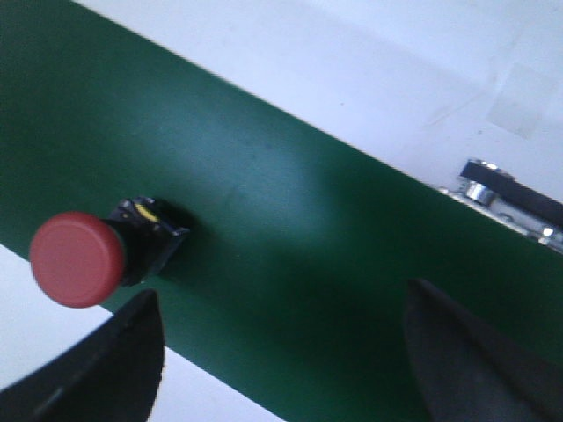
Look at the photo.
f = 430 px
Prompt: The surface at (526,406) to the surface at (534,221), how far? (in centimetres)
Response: About 19.0 centimetres, straight-line.

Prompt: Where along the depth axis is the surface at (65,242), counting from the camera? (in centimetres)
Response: The camera is 16.7 centimetres from the surface at (65,242).

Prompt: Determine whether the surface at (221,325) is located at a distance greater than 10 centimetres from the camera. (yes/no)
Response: Yes

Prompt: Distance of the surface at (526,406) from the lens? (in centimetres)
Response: The surface at (526,406) sits about 6.3 centimetres away.

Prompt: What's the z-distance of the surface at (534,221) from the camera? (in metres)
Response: Maybe 0.226 metres.

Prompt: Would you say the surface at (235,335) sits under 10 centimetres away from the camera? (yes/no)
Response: No

